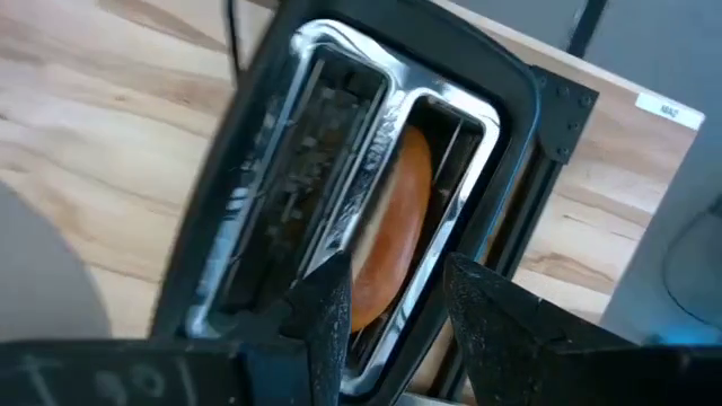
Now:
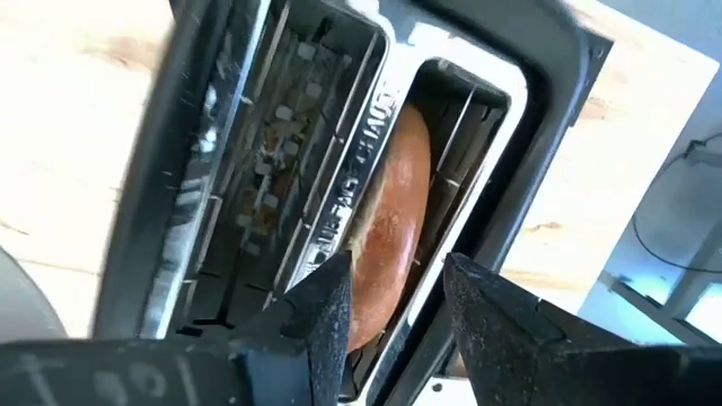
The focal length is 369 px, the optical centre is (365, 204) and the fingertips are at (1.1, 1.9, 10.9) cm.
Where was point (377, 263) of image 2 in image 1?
[379, 255]
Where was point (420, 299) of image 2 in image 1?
[414, 291]
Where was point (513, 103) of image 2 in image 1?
[488, 130]
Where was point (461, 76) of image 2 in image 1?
[448, 109]
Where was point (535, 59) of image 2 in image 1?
[502, 98]
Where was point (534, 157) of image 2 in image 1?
[506, 168]
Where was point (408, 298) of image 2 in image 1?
[405, 289]
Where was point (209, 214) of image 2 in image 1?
[248, 220]
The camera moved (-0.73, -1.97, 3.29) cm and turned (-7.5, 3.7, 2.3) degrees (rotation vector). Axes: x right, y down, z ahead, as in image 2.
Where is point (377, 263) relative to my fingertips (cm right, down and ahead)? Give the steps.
Same point in image 1: (379, 255)
Lens distortion: small
Without the rotation = (379, 255) rotated by (7.5, -3.7, -2.3) degrees = (356, 206)
Shift in y = 206 - 263 = -57 px
Pixels from centre = 206 - 204 = 2 px
Depth = (focal length * move down - pixels from centre * move ahead) / shift = (369 * (-1.97) - 2 * 3.29) / (-57) = (-726.93 - 6.58) / (-57) = -733.51 / (-57) = 12.9 cm
Right of the camera = (x - centre x) * depth / focal length = (377 - 365) * 12.9 / 369 = 0.4 cm
Down from the camera = (y - centre y) * depth / focal length = (263 - 204) * 12.9 / 369 = 2.1 cm
Offset = (right, down, depth) - fingertips = (0.4, 2.1, 12.9) - (1.1, 1.9, 10.9) = (-0.7, 0.2, 2.0) cm
Would closing now pinch that exact spot? no
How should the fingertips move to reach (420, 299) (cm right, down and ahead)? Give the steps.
Same point in image 1: (414, 291)
Lens distortion: small
Without the rotation = (414, 291) rotated by (7.5, -3.7, -2.3) degrees = (392, 239)
Shift in y = 239 - 299 = -60 px
Pixels from centre = 239 - 204 = 35 px
Depth = (focal length * move down - pixels from centre * move ahead) / shift = (369 * (-1.97) - 35 * 3.29) / (-60) = (-726.93 - 115.15) / (-60) = -842.08 / (-60) = 14.0 cm
Right of the camera = (x - centre x) * depth / focal length = (420 - 365) * 14.0 / 369 = 2.1 cm
Down from the camera = (y - centre y) * depth / focal length = (299 - 204) * 14.0 / 369 = 3.6 cm
Offset = (right, down, depth) - fingertips = (2.1, 3.6, 14.0) - (1.1, 1.9, 10.9) = (1.0, 1.7, 3.1) cm
Would closing now pinch that exact spot? no
